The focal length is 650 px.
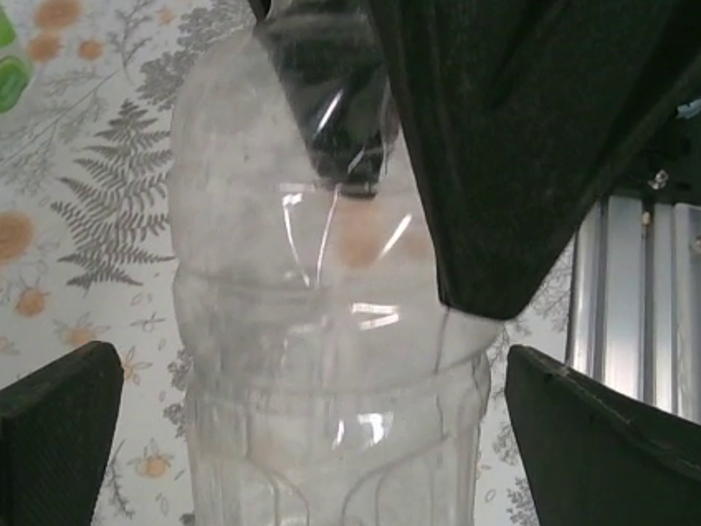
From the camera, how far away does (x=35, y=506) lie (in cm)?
10.1

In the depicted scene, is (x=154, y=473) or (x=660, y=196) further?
(x=660, y=196)

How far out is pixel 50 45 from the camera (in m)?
0.506

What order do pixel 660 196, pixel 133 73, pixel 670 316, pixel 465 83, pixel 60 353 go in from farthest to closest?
pixel 133 73 > pixel 660 196 > pixel 670 316 > pixel 60 353 > pixel 465 83

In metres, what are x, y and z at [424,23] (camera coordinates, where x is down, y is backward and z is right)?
(-0.027, -0.075, 0.008)

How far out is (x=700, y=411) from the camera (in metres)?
0.384

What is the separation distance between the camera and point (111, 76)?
0.491 m

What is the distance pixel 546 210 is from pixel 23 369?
0.371 m

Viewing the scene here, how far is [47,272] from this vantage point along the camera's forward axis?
410 mm

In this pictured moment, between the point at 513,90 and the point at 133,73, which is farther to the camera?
the point at 133,73

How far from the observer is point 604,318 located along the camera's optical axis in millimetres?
410

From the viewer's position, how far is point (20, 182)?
0.442 meters

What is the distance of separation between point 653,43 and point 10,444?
10.6 centimetres

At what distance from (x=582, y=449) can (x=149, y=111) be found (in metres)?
0.440

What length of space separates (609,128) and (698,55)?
13 millimetres

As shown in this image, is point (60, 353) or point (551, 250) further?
point (60, 353)

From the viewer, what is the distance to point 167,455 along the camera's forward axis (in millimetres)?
358

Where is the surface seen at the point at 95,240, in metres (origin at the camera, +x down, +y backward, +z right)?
(-0.015, -0.422, -0.171)

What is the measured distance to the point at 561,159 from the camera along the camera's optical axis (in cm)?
9.0

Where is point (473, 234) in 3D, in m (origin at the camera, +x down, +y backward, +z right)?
(-0.004, -0.090, 0.017)

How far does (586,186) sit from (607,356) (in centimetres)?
33.5

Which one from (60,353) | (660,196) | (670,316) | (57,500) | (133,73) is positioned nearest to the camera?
(57,500)
